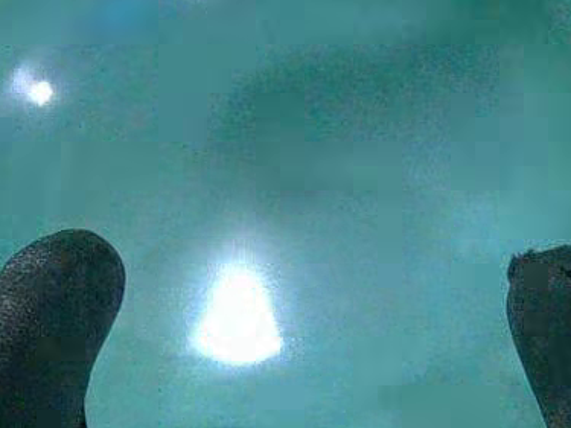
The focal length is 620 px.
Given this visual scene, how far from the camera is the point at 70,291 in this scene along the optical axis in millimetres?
82

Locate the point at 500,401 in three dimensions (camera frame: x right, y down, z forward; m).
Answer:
(0.036, 0.031, 0.104)

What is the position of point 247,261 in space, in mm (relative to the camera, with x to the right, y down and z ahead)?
(-9, 11, 150)

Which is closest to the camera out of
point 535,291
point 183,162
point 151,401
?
point 535,291

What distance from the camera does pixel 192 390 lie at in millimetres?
130

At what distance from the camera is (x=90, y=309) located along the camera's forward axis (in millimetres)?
88

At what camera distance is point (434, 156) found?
153mm

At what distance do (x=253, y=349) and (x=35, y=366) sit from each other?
69 millimetres

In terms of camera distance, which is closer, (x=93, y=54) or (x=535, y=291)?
(x=535, y=291)

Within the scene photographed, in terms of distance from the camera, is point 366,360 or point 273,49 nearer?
point 366,360

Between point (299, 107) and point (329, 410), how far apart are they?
9.0 cm

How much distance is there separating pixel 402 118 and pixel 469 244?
0.140 feet

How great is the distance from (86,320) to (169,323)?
5.7 centimetres

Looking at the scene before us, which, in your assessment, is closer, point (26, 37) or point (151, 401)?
point (151, 401)

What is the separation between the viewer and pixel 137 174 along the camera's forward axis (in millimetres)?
178

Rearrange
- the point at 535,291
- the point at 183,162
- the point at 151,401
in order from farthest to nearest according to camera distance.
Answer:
the point at 183,162 → the point at 151,401 → the point at 535,291

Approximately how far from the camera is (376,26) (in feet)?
0.603

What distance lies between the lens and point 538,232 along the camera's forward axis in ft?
0.430

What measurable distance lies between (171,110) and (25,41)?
0.196 feet

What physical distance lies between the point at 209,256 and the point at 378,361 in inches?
2.01

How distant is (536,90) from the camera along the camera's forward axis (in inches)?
5.95

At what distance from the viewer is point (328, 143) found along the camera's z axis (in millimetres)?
166

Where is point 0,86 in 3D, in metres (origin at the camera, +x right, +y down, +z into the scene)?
(-0.093, -0.042, 0.198)
